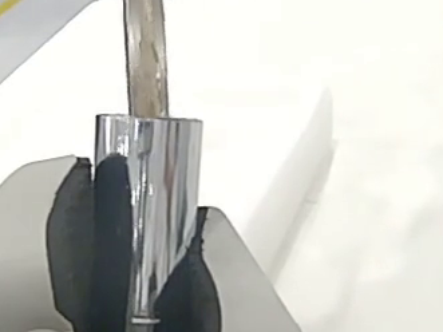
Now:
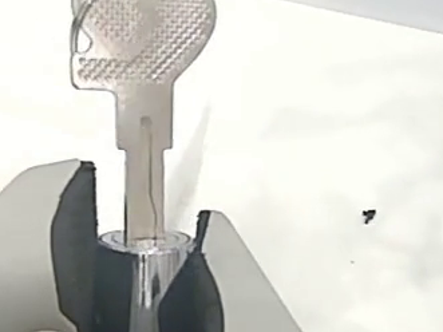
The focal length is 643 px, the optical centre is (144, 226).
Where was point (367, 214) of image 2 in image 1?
out of view
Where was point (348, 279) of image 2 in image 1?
out of view
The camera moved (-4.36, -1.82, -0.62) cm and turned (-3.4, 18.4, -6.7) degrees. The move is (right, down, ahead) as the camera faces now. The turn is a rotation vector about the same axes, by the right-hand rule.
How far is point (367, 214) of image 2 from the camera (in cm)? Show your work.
In image 1: out of view, so can't triangulate
Estimated depth ≈ 39.0 cm
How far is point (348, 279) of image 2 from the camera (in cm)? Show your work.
In image 1: out of view, so can't triangulate
Estimated depth ≈ 34.6 cm
